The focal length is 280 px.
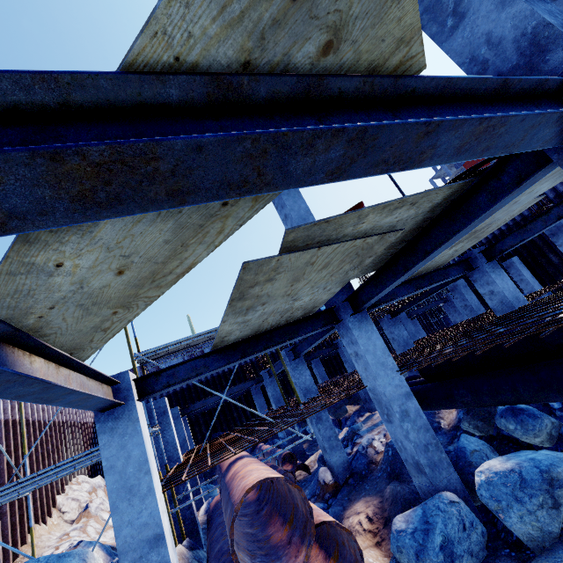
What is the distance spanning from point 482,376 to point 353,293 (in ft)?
11.1

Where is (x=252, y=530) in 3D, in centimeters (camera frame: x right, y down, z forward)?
(-60, 523, 593)

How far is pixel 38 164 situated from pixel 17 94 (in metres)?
0.36

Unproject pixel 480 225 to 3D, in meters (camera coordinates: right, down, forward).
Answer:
(3.87, -1.08, 5.46)

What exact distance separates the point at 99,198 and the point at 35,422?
1721 centimetres

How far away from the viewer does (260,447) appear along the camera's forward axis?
15938mm

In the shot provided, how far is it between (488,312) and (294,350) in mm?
8320

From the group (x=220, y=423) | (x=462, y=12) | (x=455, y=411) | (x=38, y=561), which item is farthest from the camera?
(x=220, y=423)

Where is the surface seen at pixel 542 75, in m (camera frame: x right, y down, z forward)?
(2.30, -1.82, 2.48)

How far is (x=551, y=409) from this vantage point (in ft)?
19.6

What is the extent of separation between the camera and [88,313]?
7.94 ft

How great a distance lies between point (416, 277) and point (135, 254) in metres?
7.38

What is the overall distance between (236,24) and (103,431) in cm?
545

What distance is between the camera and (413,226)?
13.4ft

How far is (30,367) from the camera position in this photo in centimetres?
250

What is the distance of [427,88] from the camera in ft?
5.52

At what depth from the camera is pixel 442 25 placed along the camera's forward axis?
3074mm

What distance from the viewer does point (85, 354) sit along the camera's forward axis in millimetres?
3184

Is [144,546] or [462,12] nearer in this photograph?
[462,12]

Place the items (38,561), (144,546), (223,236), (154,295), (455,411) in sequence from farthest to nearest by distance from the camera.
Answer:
(455,411)
(38,561)
(144,546)
(154,295)
(223,236)

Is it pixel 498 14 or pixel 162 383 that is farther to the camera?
pixel 162 383

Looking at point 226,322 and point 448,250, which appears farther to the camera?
point 448,250

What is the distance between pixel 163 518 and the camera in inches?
168
